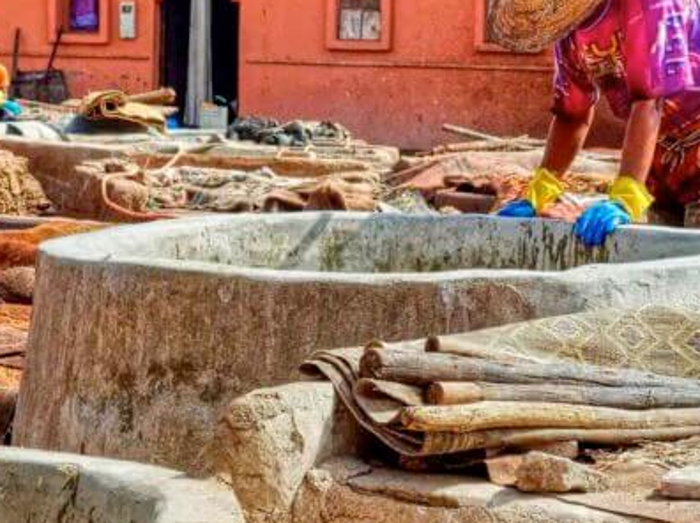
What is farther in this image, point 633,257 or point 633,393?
point 633,257

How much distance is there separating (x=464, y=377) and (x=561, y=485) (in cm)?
44

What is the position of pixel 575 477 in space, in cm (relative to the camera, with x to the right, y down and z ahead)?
(42, 40, 421)

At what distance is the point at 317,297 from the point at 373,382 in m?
0.91

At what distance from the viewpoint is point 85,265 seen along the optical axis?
226 inches

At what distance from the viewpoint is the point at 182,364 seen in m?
5.49

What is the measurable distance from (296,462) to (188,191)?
9523mm

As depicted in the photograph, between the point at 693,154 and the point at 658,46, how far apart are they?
67cm

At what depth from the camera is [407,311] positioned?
17.5 feet

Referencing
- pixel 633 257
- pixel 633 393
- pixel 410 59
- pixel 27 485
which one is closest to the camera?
pixel 27 485

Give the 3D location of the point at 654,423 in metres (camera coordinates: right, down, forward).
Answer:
(0.62, 0.33, 4.60)

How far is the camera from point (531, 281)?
5.44 meters

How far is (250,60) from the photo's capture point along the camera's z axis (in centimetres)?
2490

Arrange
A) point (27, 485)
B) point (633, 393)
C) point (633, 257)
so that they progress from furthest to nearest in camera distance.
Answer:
point (633, 257), point (633, 393), point (27, 485)

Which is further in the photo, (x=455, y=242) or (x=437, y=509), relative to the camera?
(x=455, y=242)

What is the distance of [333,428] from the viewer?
177 inches

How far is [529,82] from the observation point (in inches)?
930

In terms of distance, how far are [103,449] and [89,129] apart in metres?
12.5

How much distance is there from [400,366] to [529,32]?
2979 millimetres

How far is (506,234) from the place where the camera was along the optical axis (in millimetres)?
7227

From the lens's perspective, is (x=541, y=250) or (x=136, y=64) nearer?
(x=541, y=250)

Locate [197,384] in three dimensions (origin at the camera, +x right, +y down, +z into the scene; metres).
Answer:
(-0.37, 0.30, 5.47)

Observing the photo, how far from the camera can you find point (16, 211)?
13977mm
